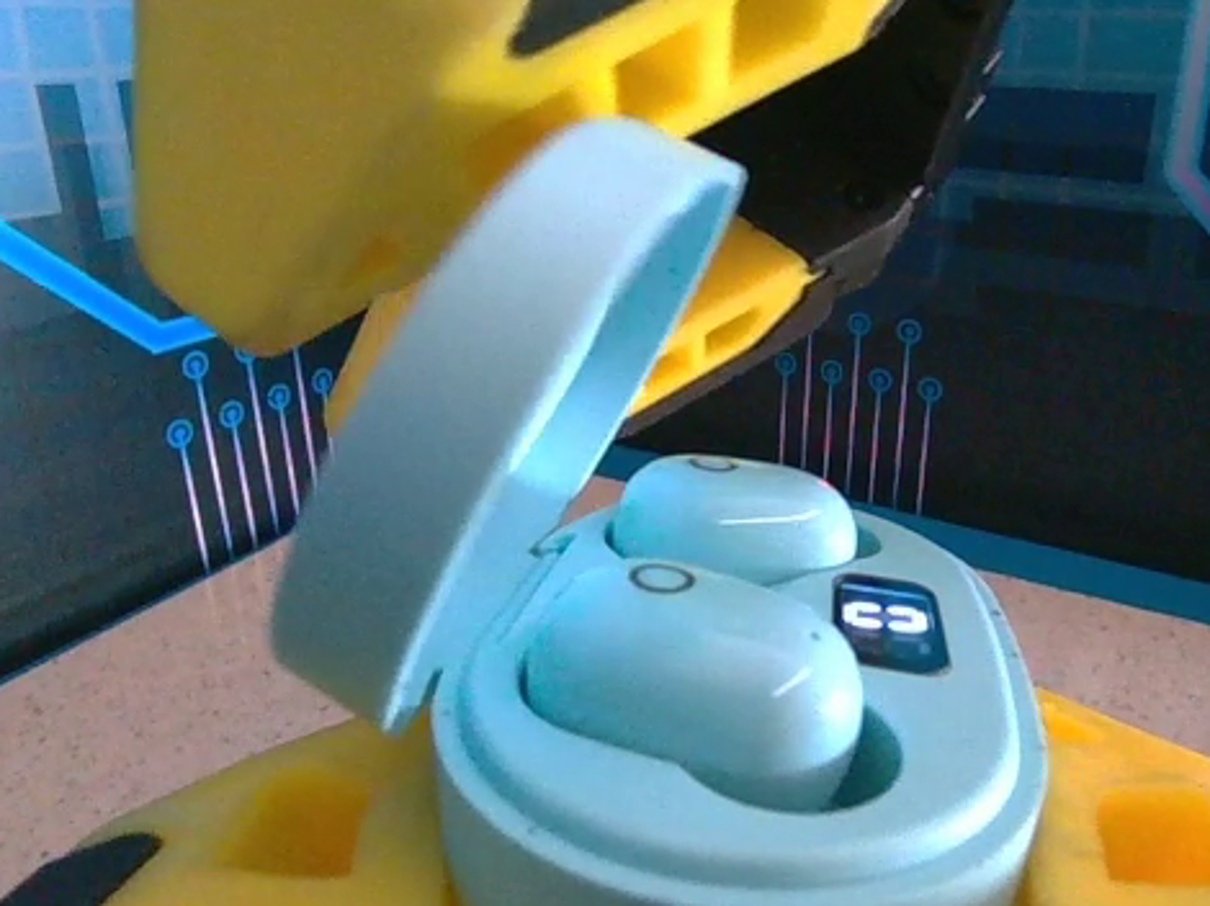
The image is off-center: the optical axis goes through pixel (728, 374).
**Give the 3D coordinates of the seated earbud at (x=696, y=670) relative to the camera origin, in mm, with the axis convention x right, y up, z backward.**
-2, -17, -58

